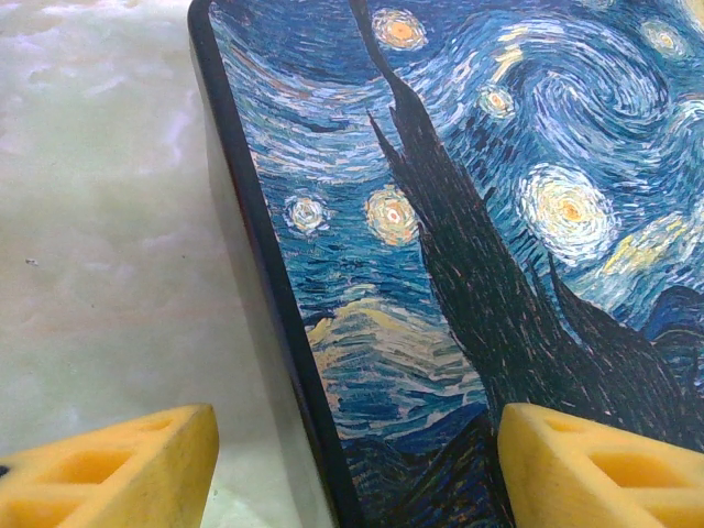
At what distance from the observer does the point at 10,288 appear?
0.509 feet

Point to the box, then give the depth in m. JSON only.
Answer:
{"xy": [462, 220], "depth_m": 0.109}

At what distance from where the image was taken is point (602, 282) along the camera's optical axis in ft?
0.371

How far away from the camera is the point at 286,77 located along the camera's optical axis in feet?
0.365

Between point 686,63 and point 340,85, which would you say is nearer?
point 340,85

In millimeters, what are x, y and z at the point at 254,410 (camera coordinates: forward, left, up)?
(161, 36, -55)

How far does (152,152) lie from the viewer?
0.187 m

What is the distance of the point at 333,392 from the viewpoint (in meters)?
0.086

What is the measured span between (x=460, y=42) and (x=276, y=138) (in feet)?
0.229

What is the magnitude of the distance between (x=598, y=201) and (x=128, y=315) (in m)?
0.165

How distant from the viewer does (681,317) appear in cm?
11.7

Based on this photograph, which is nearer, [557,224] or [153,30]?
[557,224]

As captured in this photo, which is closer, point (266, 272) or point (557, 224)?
point (266, 272)

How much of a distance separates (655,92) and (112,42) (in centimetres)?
22.9

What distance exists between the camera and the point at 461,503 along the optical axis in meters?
0.085

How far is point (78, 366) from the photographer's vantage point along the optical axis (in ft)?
0.498

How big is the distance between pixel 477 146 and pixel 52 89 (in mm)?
183

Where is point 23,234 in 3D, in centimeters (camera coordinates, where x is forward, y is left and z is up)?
(16.3, 12.5, 1.1)
